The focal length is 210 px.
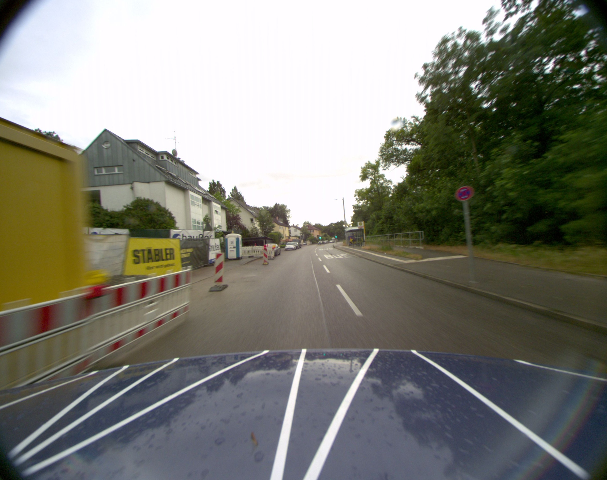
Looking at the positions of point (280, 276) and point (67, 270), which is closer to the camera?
point (67, 270)

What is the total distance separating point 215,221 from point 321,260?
69.3ft

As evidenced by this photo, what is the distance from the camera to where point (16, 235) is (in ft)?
7.27

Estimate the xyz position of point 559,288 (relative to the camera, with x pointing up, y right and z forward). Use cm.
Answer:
(-117, 647, 541)

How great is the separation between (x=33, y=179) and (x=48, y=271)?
1.04m

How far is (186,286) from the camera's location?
4425 mm

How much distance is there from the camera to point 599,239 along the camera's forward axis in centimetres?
766

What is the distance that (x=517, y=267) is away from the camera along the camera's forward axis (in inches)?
312

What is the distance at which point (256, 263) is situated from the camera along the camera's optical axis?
1681cm

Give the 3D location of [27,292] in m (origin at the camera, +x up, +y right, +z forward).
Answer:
(-0.54, -2.95, 2.27)

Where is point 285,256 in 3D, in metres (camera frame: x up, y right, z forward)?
(-1.55, -2.12, 23.20)

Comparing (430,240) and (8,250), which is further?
(430,240)

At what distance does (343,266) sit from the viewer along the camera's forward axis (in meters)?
12.9

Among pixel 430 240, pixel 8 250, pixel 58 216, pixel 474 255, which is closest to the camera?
pixel 8 250

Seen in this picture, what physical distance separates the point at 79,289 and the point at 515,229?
15.4 metres

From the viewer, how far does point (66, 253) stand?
2617 mm

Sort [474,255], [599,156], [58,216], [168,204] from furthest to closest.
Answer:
[168,204]
[474,255]
[599,156]
[58,216]

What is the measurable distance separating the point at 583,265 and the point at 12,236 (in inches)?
449

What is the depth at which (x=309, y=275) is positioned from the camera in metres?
10.4

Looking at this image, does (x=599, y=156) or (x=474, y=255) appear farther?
(x=474, y=255)

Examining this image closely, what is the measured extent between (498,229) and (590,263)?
491cm

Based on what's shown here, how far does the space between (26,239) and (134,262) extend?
7.13 m

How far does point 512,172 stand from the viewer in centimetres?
941
